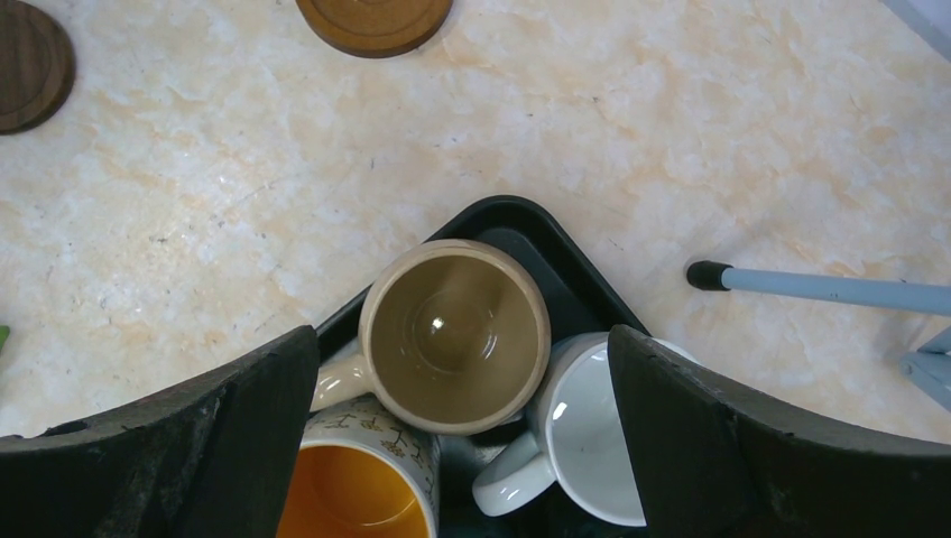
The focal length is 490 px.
1. If the robot must leave behind whichever item appears nearer the bottom of the photo, which of the white mug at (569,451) or the beige cup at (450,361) does it take?
the beige cup
2. In a left-right flipped copy of this image, is the white mug to the right or left of the gripper?
left
